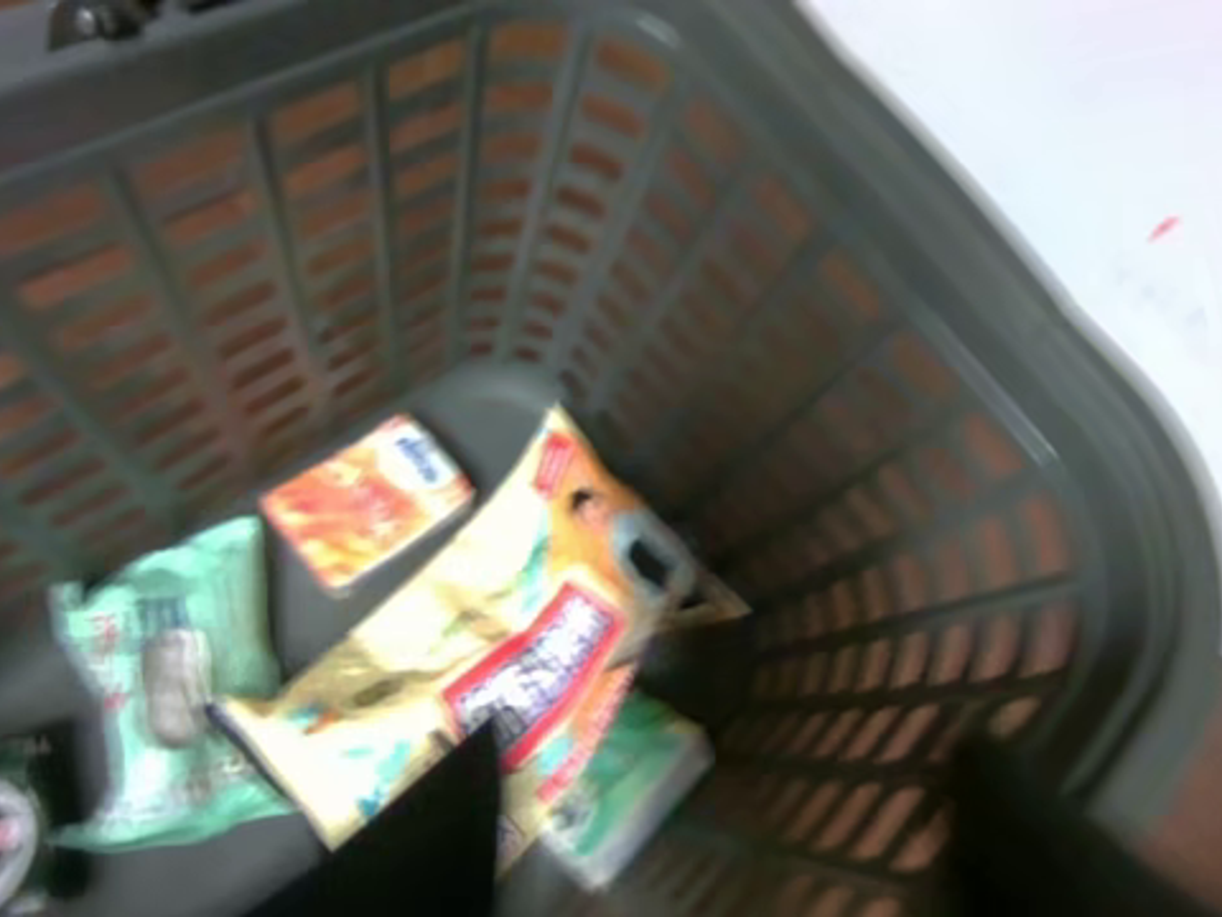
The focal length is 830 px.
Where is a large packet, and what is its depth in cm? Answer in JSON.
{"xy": [502, 640], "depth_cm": 36.1}
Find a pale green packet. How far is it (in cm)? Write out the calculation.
Pixel: (164, 635)
Opposite edges: (151, 553), (174, 845)
Size in the image = √((174 − 151)² + (845 − 553)²) = 293 px
True size ≈ 11.6 cm
Distance from the camera = focal length × true size ÷ size in the image = 830 × 11.6 ÷ 293 = 32.9 cm
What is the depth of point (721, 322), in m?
0.328
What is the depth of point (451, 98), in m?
0.260
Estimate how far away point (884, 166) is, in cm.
25.0
